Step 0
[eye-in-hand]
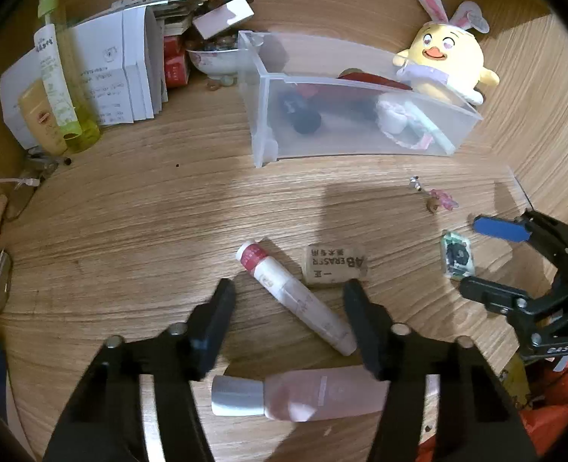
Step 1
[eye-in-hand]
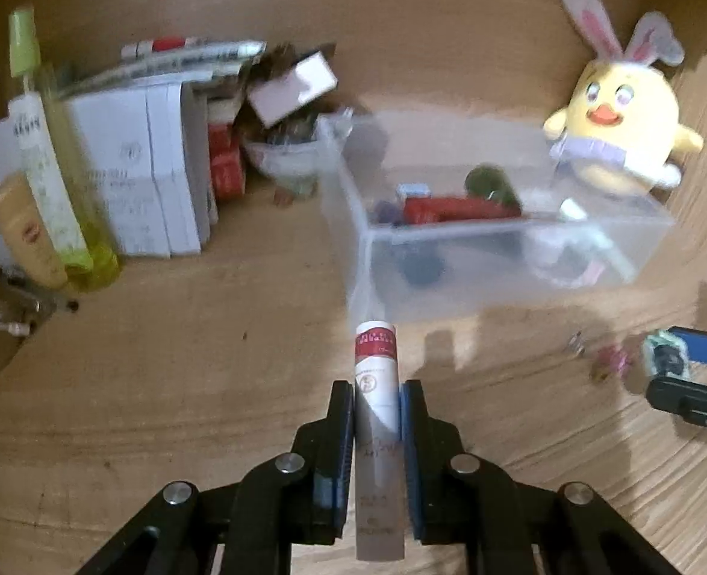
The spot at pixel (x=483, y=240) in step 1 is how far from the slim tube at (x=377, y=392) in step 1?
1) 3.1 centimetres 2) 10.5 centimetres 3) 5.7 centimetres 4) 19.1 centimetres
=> 2
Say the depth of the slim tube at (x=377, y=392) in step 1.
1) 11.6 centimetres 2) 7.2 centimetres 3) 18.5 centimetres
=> 1
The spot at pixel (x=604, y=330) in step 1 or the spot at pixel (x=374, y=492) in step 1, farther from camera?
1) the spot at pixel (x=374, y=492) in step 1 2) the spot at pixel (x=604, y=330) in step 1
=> 2
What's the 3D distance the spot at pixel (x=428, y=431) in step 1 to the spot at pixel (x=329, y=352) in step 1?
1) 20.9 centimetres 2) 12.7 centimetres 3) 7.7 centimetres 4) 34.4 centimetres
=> 2
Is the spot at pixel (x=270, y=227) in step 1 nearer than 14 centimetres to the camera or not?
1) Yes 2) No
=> 2
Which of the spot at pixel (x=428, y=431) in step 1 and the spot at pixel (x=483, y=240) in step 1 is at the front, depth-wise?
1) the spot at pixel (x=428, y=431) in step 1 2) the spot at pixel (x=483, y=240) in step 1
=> 1
